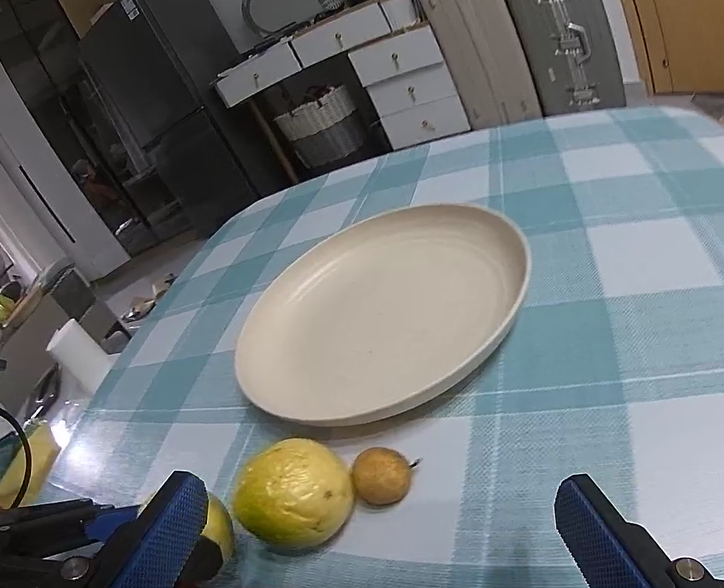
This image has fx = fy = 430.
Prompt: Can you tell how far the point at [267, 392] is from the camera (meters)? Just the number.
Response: 0.260

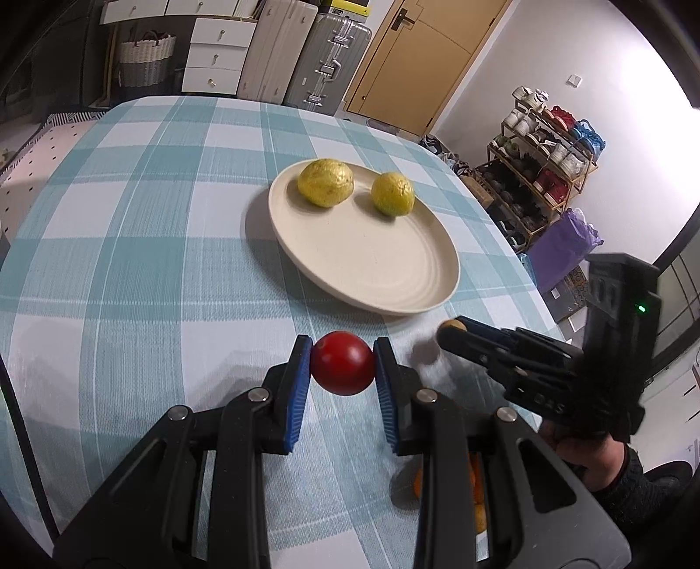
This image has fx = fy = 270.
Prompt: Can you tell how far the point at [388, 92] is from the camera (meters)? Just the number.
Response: 2.198

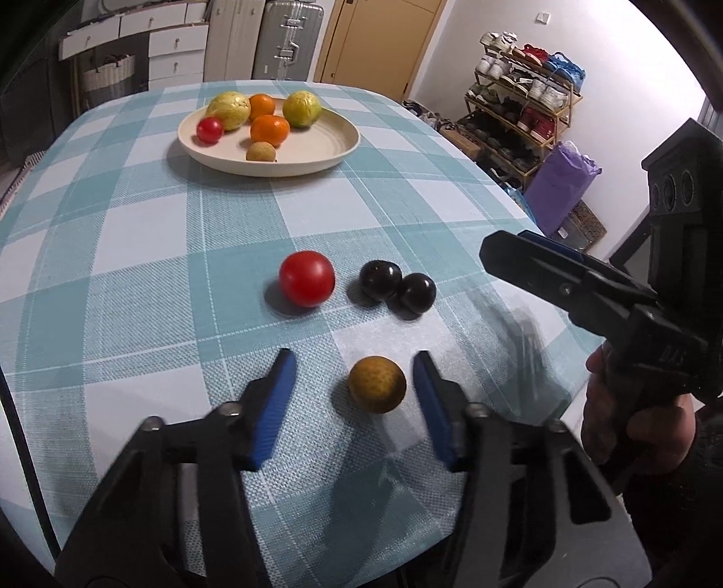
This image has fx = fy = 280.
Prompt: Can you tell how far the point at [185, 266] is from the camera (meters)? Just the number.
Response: 0.175

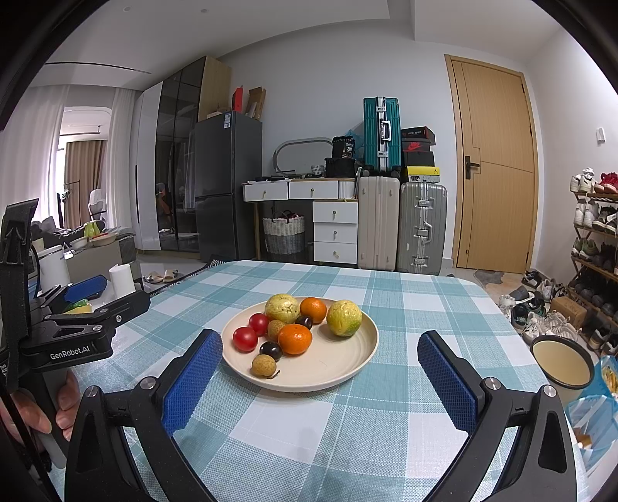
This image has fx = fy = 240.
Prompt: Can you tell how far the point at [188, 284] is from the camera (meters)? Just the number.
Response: 0.503

